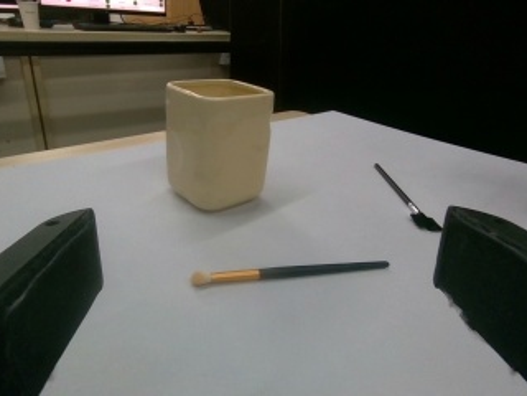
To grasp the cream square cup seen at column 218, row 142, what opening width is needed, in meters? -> 0.098 meters
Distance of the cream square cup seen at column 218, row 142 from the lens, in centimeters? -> 30.4 centimeters
